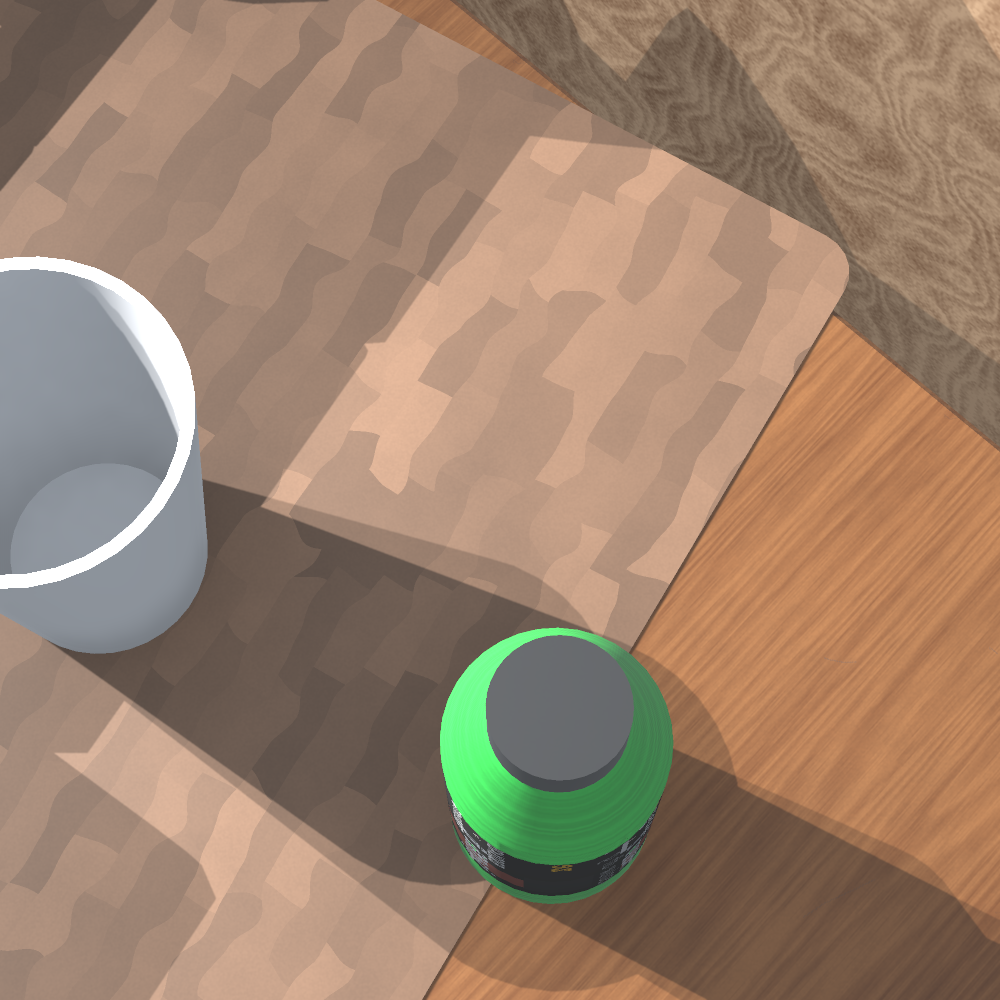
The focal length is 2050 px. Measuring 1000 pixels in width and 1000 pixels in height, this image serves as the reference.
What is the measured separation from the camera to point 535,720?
0.41 meters

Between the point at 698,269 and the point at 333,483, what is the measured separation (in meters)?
0.12

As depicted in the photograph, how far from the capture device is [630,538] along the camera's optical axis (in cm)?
53.5

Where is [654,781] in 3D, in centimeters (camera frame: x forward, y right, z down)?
(43.7, 3.3, 6.0)

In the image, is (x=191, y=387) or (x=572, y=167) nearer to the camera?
(x=191, y=387)

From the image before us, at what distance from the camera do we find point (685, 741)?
20.43 inches

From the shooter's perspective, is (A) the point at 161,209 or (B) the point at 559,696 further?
(A) the point at 161,209

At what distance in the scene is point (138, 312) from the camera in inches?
17.73

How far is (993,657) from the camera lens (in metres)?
0.53

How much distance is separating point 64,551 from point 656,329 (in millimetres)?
168

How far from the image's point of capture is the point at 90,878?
0.51 metres

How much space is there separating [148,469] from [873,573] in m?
0.19

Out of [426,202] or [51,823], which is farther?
[426,202]

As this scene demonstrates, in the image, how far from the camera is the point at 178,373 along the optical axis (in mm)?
444

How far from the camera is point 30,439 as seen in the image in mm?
516

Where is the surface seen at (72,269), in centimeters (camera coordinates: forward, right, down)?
(45.2, -9.5, -5.1)

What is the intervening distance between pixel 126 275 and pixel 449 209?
9.1 centimetres
